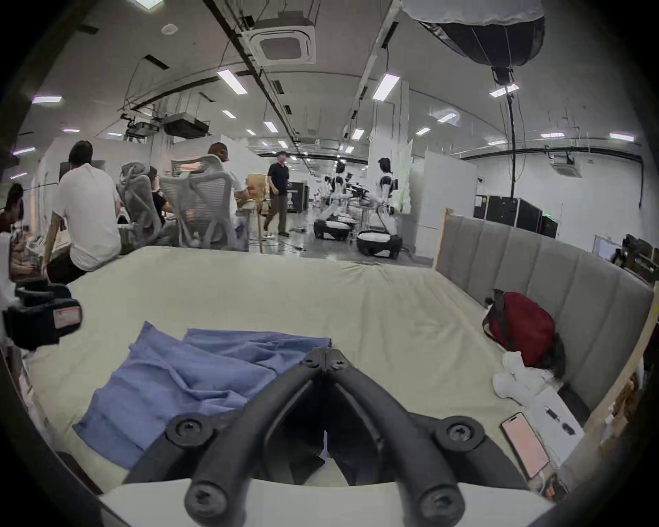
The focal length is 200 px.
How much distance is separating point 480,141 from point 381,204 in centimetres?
677.0

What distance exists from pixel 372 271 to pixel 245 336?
69.0cm

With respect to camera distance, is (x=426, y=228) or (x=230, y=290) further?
(x=426, y=228)

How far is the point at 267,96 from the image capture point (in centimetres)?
377.5

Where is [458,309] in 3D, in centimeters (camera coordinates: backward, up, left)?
(-62.3, -17.4, -48.5)

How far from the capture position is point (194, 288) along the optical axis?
601mm

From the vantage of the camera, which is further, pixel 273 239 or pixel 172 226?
pixel 273 239

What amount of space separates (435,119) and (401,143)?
7.325 feet

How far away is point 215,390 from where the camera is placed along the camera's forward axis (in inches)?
10.31

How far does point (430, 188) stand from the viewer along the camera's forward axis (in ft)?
8.50

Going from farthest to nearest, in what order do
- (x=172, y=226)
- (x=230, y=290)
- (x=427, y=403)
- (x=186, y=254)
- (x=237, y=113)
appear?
(x=237, y=113), (x=172, y=226), (x=186, y=254), (x=230, y=290), (x=427, y=403)

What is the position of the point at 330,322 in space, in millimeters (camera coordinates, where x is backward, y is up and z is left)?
(-529, -164, -2)

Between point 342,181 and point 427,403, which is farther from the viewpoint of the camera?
point 342,181

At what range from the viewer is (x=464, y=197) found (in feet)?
8.28

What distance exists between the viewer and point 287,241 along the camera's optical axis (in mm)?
3347

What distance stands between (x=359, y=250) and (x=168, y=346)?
9.343ft

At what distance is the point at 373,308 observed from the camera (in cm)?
61.2

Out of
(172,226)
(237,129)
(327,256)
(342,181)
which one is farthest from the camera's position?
(237,129)

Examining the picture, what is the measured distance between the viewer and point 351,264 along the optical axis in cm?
102.9

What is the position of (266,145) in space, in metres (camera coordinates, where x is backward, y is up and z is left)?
(-6.790, 4.852, 2.564)

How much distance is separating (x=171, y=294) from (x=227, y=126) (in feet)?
26.35

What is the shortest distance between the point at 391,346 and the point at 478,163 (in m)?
8.61

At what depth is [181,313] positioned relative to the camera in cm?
45.3
